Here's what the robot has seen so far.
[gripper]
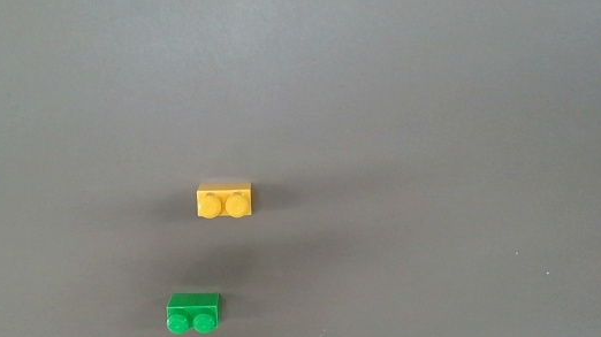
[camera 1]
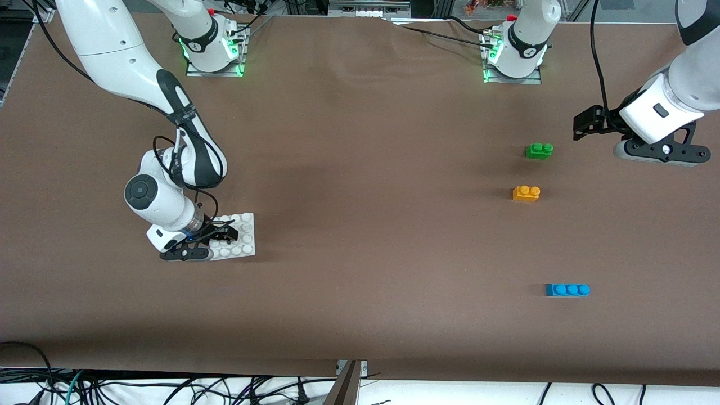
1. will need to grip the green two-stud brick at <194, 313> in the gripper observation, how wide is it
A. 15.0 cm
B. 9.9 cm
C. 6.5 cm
C
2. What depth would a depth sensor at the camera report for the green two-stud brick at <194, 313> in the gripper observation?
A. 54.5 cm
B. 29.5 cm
A
